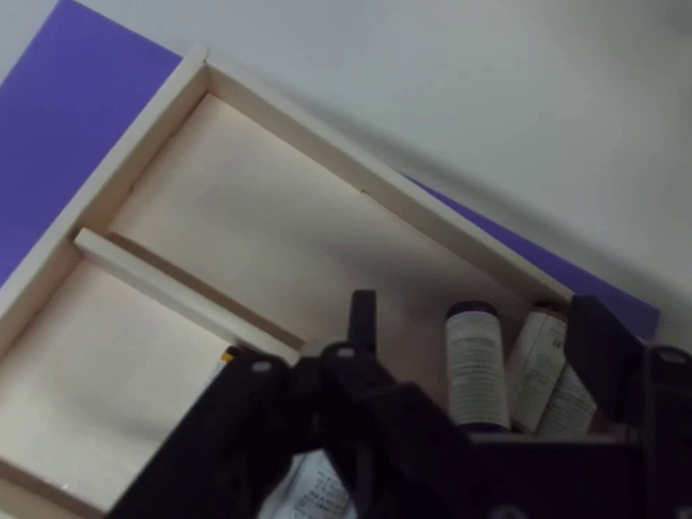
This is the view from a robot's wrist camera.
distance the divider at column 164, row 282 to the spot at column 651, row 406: 16.1 cm
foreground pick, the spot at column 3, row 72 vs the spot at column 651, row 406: the spot at column 651, row 406
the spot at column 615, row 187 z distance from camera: 29.1 cm
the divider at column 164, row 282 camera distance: 19.7 cm
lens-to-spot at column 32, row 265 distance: 18.6 cm
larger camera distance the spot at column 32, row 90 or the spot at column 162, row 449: the spot at column 32, row 90
